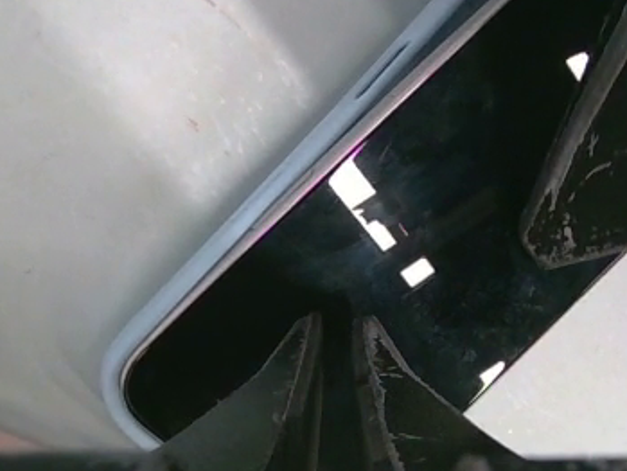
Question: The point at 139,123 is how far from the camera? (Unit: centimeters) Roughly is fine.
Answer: 15

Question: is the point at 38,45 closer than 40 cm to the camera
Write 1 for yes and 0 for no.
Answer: 1

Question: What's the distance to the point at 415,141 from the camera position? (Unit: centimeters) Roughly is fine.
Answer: 16

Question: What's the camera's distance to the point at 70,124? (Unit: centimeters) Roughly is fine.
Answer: 15

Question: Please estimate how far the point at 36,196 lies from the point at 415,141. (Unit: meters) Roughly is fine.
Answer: 0.08

